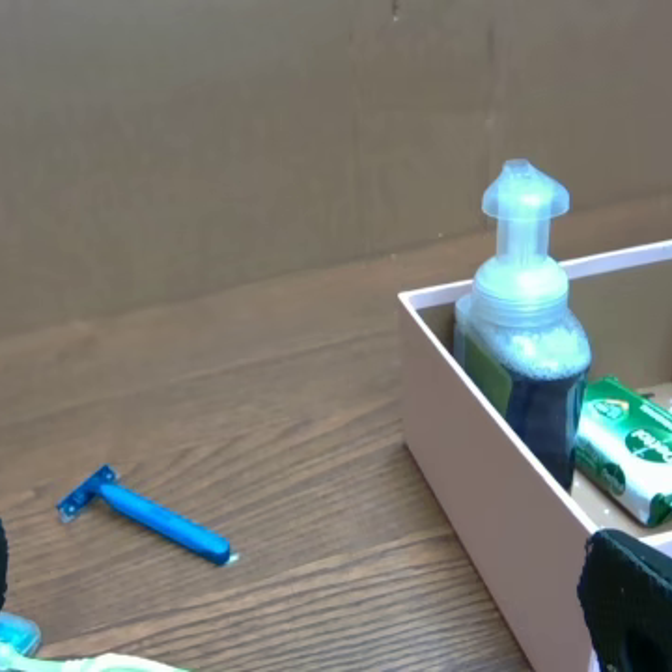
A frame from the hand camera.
Scanning the image column by column from left to right, which do you reach first, the bottle at x=523, y=348 or the toothpaste tube? the bottle
Dragging the mouse pointer from the toothpaste tube to the bottle at x=523, y=348 in this image, which way would it move, right or left? left
